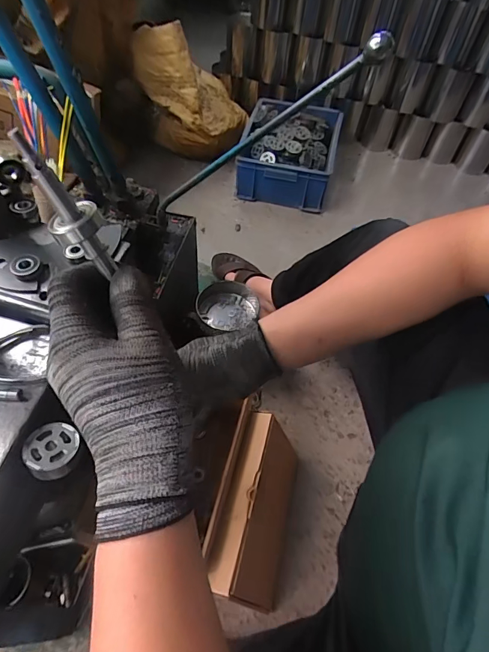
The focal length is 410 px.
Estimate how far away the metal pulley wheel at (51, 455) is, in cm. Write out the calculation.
Opposite edges: (22, 449), (80, 449)
Actual size ≈ 5.9 cm
Apparent size = 80 - 22 = 58 px
Depth = focal length · actual size / apparent size = 410 · 5.9 / 58 = 41.7 cm
